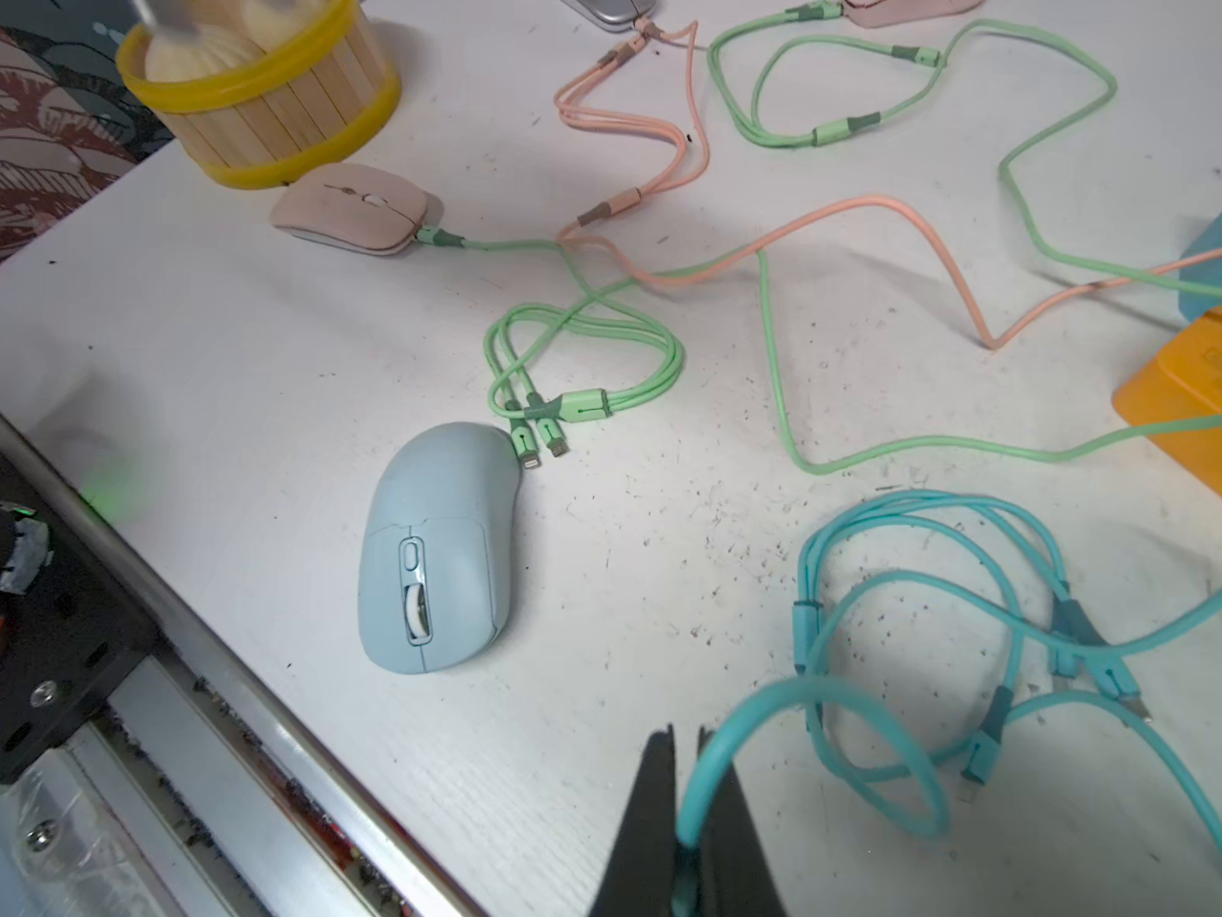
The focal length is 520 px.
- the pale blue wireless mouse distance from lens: 0.207 m.
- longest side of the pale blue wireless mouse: 0.101 m.
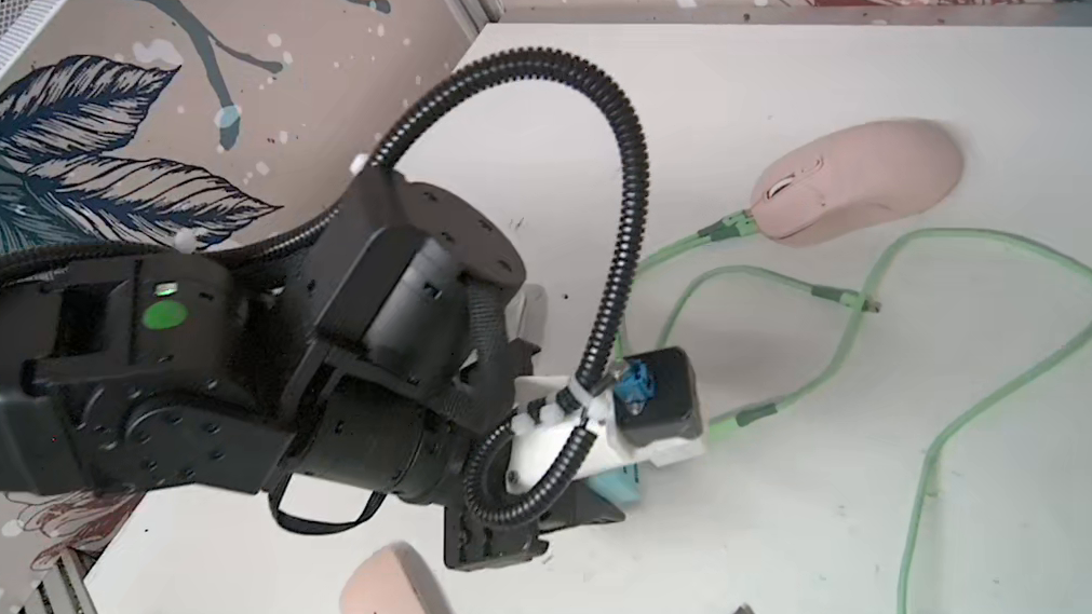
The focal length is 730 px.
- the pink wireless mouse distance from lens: 0.423 m.
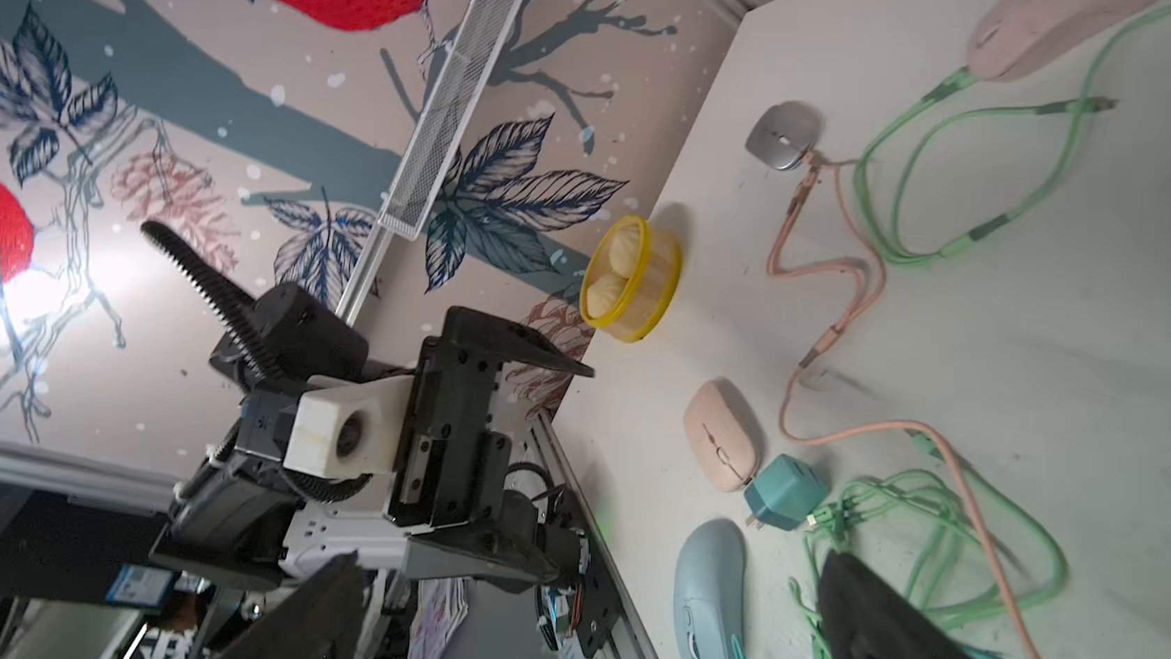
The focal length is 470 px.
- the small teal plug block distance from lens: 0.341 m.
